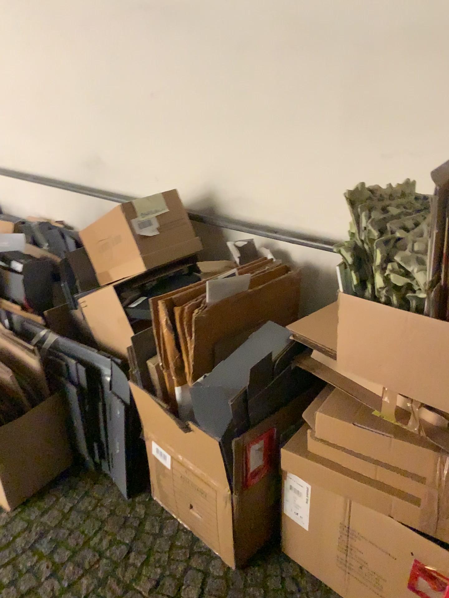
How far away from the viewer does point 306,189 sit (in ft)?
5.40

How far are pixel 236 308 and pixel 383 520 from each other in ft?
2.17

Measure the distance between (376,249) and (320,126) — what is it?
0.67 metres

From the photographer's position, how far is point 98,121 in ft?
7.40

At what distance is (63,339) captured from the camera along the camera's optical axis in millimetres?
1908

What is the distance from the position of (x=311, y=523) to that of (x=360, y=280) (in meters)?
0.74

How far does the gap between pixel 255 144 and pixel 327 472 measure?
1094 mm

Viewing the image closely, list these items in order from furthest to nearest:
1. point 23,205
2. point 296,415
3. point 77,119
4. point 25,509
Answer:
point 23,205 → point 77,119 → point 25,509 → point 296,415

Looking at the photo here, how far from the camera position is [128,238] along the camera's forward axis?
5.73ft

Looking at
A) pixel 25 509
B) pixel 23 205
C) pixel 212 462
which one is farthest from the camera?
pixel 23 205

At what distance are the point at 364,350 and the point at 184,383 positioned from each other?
0.58 meters

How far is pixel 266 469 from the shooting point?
4.63ft

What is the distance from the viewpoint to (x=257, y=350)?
1329 millimetres

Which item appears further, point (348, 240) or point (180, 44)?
point (180, 44)

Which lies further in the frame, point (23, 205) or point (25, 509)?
point (23, 205)

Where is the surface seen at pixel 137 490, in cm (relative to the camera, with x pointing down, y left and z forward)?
(71, 31, 177)

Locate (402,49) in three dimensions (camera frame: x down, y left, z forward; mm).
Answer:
(-644, -472, 1308)

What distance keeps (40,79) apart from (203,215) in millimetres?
1220

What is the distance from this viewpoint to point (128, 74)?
6.65ft

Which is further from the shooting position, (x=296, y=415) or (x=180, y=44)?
(x=180, y=44)

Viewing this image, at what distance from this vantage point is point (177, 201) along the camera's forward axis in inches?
76.9

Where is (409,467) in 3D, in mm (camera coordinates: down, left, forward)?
(368, -390, 1040)

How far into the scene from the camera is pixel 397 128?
1376 mm
